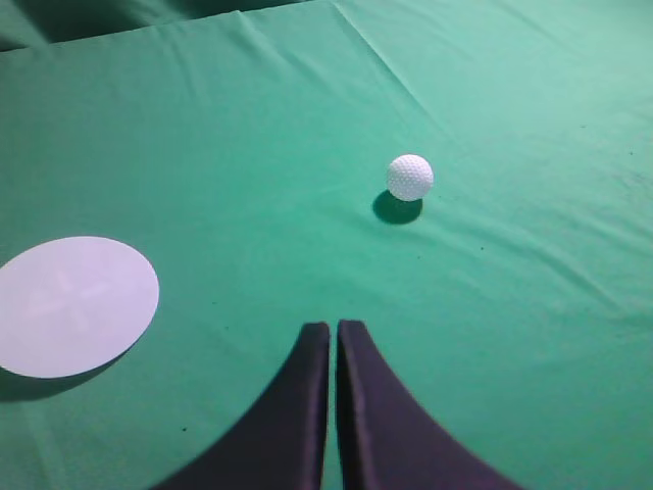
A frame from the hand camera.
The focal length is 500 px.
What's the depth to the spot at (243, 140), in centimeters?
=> 49.5 cm
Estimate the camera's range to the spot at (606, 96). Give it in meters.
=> 0.548 m
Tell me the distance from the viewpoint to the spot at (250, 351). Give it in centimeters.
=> 34.4 cm
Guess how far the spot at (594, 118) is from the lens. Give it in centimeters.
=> 52.2 cm
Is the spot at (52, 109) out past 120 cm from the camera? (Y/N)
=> N
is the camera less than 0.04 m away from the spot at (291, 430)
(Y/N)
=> N
